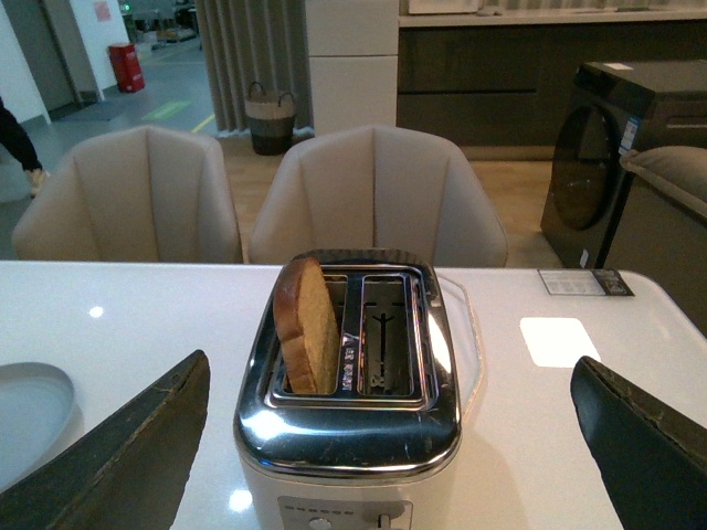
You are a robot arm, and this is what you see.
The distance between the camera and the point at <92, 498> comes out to 6.2 centimeters.
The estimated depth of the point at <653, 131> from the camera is 150.8 centimeters.
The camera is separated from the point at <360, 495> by 26.4 centimeters.
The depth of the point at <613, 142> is 167.6 centimeters.
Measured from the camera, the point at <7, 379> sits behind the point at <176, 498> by 46.1 centimeters.
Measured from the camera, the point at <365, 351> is 33.9 centimeters away.
